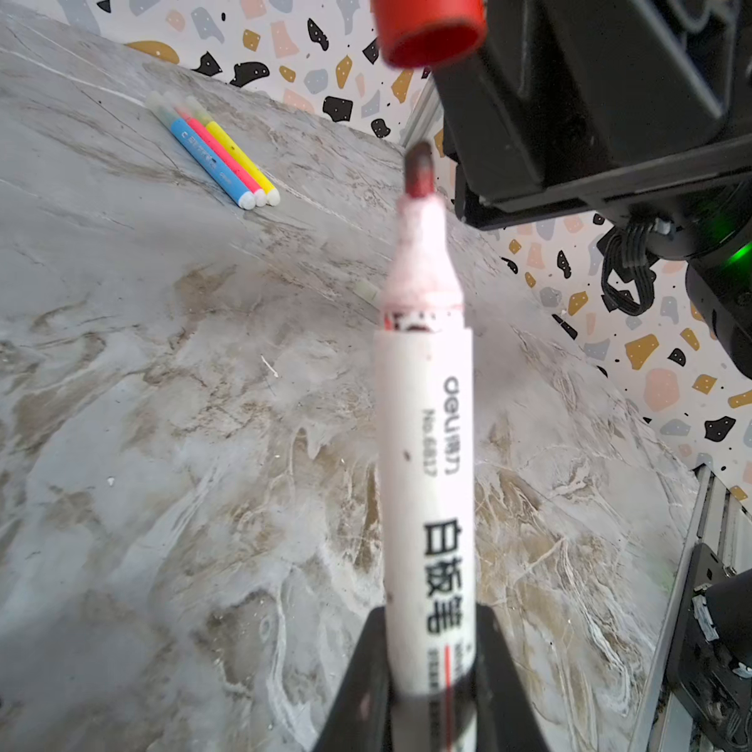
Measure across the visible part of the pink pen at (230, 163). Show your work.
True size: about 13.9 cm
Edges: (169, 92), (265, 203)
Size in pixels = sqrt((265 - 169)^2 + (203 - 92)^2) = 147 px
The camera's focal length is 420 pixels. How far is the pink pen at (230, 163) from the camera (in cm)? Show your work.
Depth = focal length * true size / size in pixels = 420 * 13.9 / 147 = 39.7 cm
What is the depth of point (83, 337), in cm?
22.1
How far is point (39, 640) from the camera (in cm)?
14.7
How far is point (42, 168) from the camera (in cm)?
27.2
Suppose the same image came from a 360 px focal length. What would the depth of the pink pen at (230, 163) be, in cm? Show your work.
Depth = focal length * true size / size in pixels = 360 * 13.9 / 147 = 34.0 cm
